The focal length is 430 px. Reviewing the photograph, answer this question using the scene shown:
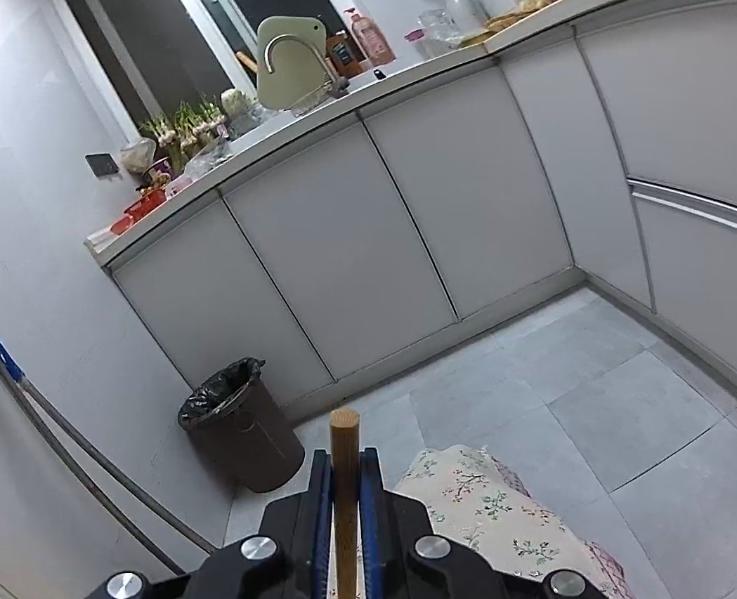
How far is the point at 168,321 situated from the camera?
115.2 cm

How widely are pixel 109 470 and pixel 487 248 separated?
106.1cm

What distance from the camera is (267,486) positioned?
3.552 feet

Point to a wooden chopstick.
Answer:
(343,526)

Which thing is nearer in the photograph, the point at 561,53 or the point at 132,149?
the point at 561,53

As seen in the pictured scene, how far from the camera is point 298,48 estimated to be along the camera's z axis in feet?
4.187

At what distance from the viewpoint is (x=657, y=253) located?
750mm

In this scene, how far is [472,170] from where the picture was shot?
1098 millimetres

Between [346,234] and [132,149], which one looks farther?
[132,149]

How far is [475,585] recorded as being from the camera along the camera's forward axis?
0.197ft

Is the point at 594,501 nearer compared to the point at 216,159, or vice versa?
the point at 594,501

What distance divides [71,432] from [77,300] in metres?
0.418

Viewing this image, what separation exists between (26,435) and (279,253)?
0.757 meters

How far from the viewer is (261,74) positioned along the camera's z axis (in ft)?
4.112

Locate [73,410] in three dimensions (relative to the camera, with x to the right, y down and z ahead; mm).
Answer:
(-614, 213, 726)

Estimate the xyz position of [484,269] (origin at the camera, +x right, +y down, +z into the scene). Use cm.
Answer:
(32.8, -9.0, 119.9)

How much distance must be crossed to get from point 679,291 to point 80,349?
1.311 m

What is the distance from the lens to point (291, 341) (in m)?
1.215
